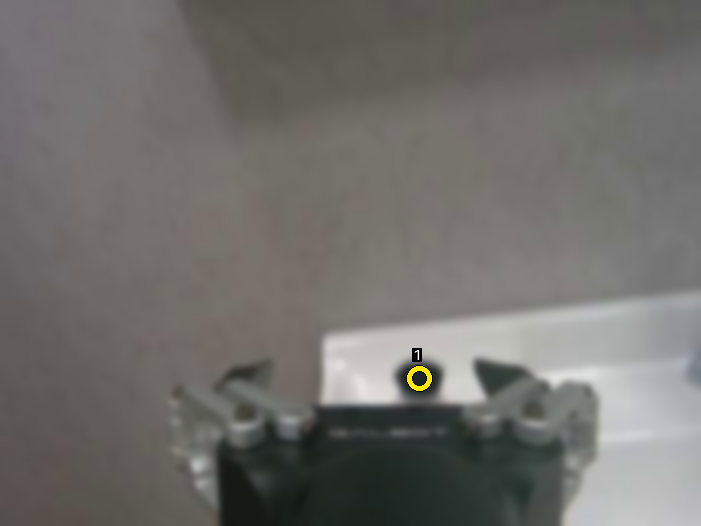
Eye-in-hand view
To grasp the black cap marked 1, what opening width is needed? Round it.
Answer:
~3 centimetres
